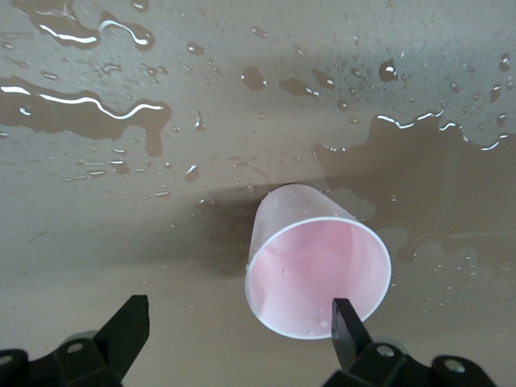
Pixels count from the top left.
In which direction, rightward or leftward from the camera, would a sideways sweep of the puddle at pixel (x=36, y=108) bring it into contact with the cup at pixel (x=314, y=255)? rightward
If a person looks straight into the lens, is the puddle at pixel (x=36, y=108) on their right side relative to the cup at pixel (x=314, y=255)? yes
